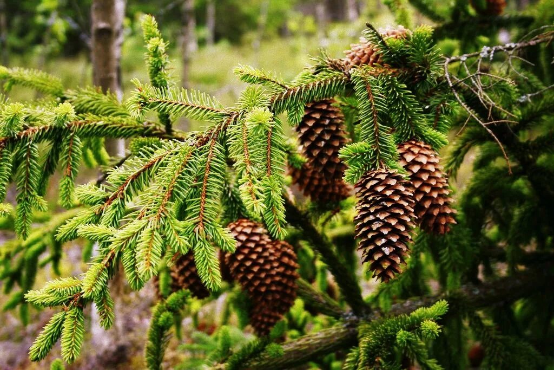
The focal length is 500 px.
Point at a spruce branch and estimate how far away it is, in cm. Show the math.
Location: (328, 258)
Edges: (285, 198), (365, 310)
Size in pixels = √((365 - 285)² + (310 - 198)²) = 138 px
True size ≈ 14.8 cm
Distance = focal length × true size / size in pixels = 500 × 14.8 / 138 = 53.6 cm
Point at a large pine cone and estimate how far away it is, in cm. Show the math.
Location: (263, 273)
Edges: (248, 220), (276, 322)
Size in pixels = √((276 - 248)² + (322 - 220)²) = 106 px
True size ≈ 10.1 cm
Distance = focal length × true size / size in pixels = 500 × 10.1 / 106 = 47.6 cm
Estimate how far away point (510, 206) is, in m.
0.676
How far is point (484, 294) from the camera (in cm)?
62.5
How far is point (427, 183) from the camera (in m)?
0.397
